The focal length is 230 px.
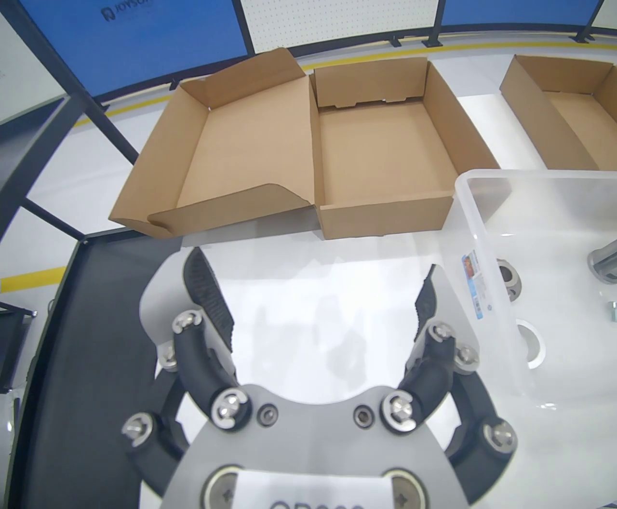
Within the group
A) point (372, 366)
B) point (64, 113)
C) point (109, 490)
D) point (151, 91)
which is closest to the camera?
point (372, 366)

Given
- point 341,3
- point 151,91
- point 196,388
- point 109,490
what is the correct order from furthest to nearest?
point 151,91, point 341,3, point 109,490, point 196,388

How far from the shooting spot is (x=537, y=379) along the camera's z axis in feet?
0.68

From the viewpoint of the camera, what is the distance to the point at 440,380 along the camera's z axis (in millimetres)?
69

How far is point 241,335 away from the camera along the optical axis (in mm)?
257

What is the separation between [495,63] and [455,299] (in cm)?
172.5

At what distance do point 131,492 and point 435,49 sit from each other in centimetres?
203.9

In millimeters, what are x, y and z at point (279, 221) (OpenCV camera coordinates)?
(-33, -48, 319)

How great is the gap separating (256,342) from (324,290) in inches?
3.78

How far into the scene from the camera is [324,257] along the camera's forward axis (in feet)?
0.94

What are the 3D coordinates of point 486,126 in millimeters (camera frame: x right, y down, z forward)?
(307, -219, 366)

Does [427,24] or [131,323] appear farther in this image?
[427,24]

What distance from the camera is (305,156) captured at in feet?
0.92

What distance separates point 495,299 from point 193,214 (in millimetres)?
282

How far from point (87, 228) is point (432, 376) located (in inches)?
46.01

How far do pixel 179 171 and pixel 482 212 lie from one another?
389mm

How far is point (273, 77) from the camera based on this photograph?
14.72 inches

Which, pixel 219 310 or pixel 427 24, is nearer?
pixel 219 310

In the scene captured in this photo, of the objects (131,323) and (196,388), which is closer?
(196,388)

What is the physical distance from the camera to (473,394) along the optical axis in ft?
0.24

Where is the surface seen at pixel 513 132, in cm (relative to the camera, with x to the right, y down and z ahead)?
(34.5, -20.3, 35.2)

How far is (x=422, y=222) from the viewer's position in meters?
0.27

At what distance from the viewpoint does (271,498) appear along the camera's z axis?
0.05 metres
